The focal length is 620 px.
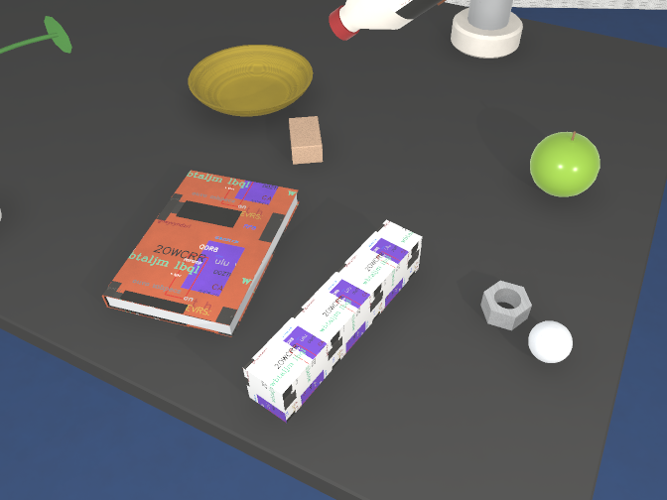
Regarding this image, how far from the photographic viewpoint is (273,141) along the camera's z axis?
2.548 feet

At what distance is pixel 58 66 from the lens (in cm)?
90.9

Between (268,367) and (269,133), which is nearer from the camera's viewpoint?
(268,367)

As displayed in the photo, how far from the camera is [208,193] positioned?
68.2 cm

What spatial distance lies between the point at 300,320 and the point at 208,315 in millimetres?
95

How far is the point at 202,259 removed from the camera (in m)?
0.61

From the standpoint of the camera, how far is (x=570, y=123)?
791 millimetres

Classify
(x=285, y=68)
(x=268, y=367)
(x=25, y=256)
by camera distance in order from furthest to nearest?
(x=285, y=68) → (x=25, y=256) → (x=268, y=367)

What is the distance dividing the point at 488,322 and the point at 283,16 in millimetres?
659

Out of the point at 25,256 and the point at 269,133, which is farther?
the point at 269,133

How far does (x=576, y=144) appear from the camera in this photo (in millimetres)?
654

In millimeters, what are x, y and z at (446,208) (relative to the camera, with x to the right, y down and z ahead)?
(125, -46, 686)

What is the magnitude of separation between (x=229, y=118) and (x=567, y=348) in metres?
0.51

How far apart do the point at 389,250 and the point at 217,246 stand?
6.92 inches

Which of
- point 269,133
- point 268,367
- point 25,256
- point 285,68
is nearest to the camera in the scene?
point 268,367

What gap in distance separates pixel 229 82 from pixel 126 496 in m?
0.99

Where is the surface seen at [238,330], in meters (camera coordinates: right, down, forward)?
(-0.088, 0.075, 0.578)

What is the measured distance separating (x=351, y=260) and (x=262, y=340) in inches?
4.35

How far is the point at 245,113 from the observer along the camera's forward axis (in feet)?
2.53

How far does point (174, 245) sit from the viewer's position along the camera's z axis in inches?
24.77

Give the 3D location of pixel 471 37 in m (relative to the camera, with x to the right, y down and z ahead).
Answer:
(0.198, -0.305, 0.885)

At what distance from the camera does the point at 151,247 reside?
62.8 centimetres
